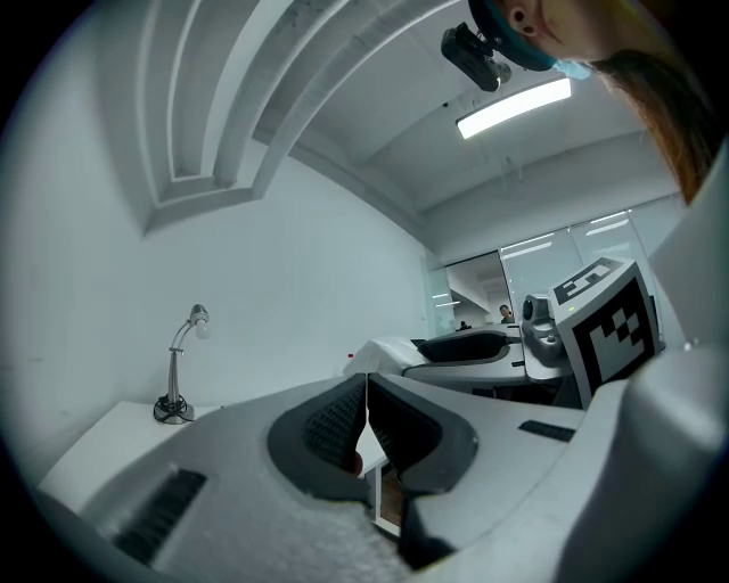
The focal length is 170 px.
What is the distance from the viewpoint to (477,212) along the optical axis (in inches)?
90.72

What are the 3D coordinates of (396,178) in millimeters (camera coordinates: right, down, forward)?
(472, -1687, 2291)

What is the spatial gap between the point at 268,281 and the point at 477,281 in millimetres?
4030

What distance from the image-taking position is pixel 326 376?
36.90 inches

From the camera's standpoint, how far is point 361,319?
4.034 feet

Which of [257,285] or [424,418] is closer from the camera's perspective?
[424,418]

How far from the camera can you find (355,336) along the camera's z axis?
3.801 ft

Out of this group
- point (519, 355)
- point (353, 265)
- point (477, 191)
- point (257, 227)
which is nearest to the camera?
point (519, 355)

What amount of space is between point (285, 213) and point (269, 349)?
0.801m

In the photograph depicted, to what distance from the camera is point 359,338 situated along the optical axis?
1.177m

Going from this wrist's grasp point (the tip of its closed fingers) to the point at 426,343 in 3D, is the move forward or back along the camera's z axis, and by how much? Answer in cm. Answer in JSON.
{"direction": "forward", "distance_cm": 7.3}

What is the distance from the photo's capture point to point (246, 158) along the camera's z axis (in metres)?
0.817

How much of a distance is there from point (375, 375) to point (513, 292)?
8.812ft

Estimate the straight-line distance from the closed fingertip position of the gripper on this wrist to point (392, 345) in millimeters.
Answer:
49

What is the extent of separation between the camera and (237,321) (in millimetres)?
684

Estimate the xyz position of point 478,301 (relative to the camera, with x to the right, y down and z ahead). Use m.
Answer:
(2.701, 0.256, 3.662)

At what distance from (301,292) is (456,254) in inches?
96.91

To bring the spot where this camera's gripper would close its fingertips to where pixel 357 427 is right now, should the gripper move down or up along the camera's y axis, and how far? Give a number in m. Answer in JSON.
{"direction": "down", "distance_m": 0.029}

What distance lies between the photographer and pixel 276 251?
89.0cm

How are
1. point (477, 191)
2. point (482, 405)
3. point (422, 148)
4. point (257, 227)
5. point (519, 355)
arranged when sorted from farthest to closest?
point (477, 191)
point (422, 148)
point (257, 227)
point (519, 355)
point (482, 405)

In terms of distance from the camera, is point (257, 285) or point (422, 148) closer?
point (257, 285)

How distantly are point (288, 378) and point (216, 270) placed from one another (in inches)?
25.16

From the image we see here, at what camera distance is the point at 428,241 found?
9.337 ft

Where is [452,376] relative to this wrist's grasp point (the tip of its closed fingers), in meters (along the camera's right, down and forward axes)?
(0.053, 0.007, -0.005)

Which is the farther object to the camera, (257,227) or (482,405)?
(257,227)

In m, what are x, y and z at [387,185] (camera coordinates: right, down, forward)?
(0.324, -1.529, 2.252)

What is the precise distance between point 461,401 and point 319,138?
2314mm
